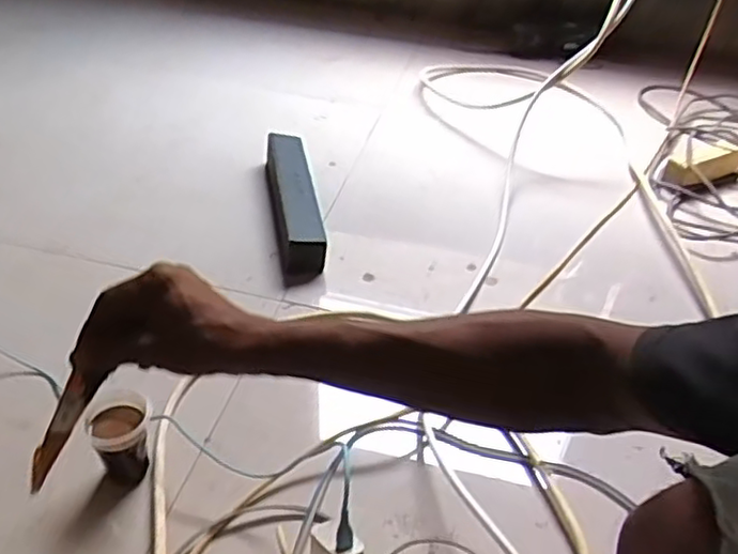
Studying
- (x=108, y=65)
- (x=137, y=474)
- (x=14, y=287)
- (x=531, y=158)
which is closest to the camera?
(x=137, y=474)

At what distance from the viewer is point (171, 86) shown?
1398 millimetres

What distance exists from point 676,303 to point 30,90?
117.3cm

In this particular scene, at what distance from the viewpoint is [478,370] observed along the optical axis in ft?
1.509

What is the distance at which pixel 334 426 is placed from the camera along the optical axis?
0.809 m

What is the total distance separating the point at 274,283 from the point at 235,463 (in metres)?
0.293

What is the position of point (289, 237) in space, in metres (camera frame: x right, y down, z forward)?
(-0.112, -0.055, 1.001)

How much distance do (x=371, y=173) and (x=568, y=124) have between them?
0.591m

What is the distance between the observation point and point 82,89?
1.337m

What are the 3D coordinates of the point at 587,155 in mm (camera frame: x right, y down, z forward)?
(496, -275, 1618)

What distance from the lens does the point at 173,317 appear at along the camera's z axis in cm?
48.0

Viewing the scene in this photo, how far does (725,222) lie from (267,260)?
76.0 centimetres

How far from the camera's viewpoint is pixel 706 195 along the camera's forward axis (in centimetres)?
122.3

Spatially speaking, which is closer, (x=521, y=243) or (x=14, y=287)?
(x=14, y=287)

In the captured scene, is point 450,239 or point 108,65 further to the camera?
point 108,65

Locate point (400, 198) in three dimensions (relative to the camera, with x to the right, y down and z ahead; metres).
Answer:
(0.053, -0.132, 1.200)

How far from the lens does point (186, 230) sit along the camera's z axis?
3.694ft

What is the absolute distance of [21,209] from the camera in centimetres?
107.8

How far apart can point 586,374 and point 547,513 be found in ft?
1.193

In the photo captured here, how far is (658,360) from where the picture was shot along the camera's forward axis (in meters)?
0.392

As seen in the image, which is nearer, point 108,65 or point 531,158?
point 108,65

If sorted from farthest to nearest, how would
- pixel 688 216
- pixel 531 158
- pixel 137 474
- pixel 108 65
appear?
pixel 531 158
pixel 108 65
pixel 688 216
pixel 137 474

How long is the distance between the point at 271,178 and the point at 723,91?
1.016m
